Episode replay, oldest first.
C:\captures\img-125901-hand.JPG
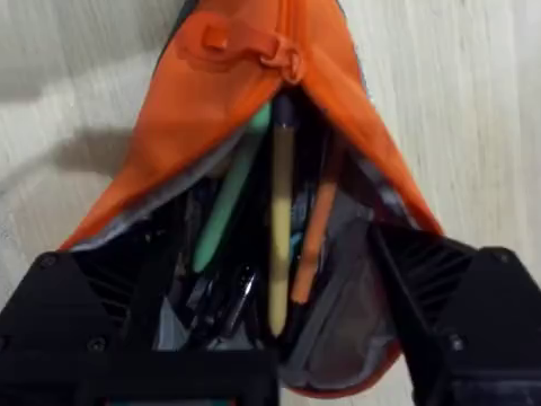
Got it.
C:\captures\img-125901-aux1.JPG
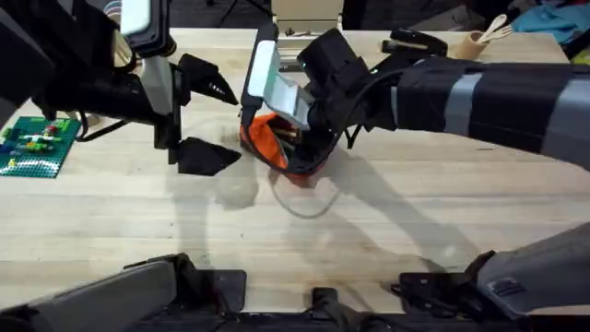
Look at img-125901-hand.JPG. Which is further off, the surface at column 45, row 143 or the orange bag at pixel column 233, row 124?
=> The surface at column 45, row 143
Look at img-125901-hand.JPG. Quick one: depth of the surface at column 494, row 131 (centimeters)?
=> 27.9 centimeters
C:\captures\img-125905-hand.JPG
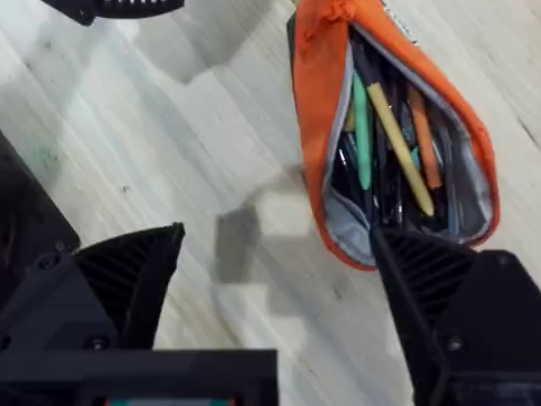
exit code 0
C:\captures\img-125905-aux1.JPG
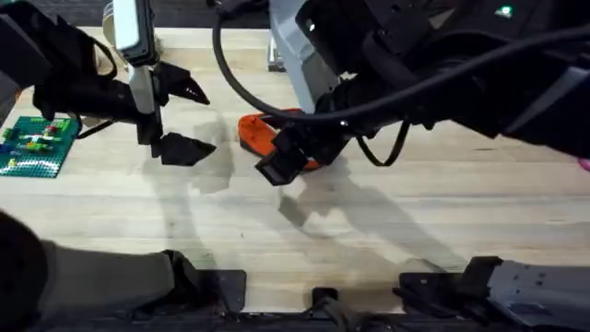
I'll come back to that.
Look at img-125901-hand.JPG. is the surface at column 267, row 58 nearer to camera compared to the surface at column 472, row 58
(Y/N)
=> Y
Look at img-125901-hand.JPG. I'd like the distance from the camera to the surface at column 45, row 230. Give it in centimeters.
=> 22.5 centimeters
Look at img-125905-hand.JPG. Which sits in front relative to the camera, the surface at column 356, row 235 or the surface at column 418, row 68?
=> The surface at column 418, row 68
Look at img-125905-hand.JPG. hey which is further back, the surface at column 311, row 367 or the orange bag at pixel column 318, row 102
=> The surface at column 311, row 367
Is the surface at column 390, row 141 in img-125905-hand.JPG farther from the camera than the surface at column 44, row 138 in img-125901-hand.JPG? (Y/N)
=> Y
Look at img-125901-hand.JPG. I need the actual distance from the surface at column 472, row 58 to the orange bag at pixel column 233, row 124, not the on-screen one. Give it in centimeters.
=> 18.6 centimeters
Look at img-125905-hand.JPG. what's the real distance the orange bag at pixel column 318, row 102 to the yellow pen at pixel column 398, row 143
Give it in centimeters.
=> 6.8 centimeters
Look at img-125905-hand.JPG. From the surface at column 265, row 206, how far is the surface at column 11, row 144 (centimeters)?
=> 25.4 centimeters
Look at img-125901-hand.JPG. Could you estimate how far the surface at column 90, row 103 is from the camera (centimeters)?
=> 22.0 centimeters
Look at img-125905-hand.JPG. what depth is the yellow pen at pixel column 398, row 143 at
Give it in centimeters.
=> 30.9 centimeters
